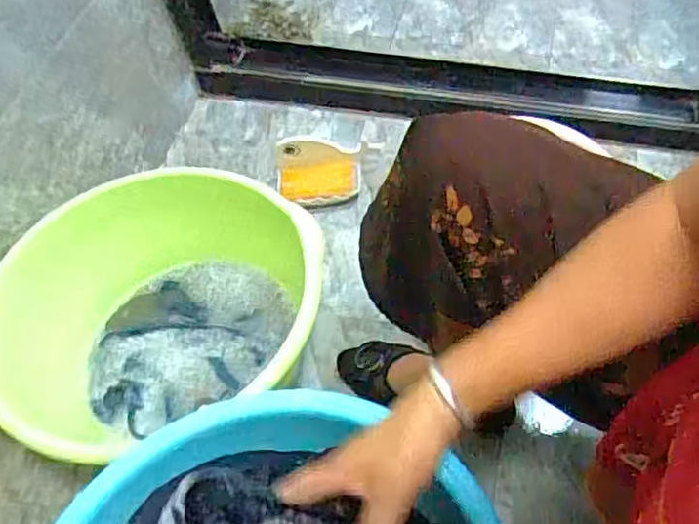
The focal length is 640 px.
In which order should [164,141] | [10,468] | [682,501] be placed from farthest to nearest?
1. [164,141]
2. [10,468]
3. [682,501]

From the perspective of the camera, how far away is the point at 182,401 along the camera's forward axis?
0.861 m

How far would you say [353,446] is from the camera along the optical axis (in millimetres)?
436

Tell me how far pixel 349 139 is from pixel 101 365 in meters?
0.540

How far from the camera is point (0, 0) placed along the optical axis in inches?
31.17

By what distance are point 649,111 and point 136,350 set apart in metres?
0.851

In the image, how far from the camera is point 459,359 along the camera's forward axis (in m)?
0.413

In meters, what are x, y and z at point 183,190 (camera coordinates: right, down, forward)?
(-0.200, -0.089, 0.866)

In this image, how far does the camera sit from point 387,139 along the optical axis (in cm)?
110.1

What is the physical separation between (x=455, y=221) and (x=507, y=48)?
85.7 cm

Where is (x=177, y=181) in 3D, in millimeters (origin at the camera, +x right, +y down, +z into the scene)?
(-204, -99, 855)

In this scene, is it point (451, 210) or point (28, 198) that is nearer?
point (451, 210)

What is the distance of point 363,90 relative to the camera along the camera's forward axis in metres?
1.109

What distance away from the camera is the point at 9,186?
836 millimetres

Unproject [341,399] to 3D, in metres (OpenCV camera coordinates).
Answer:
(-0.004, 0.116, 0.552)

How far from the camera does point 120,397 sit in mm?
867

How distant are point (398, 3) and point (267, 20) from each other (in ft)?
0.874

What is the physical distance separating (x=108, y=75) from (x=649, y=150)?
822 mm

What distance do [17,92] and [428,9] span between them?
77.0 centimetres

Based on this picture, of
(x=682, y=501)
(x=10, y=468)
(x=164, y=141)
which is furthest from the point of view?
(x=164, y=141)

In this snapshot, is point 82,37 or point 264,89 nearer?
point 82,37

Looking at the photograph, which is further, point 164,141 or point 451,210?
point 164,141

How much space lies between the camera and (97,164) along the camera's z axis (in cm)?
98.5
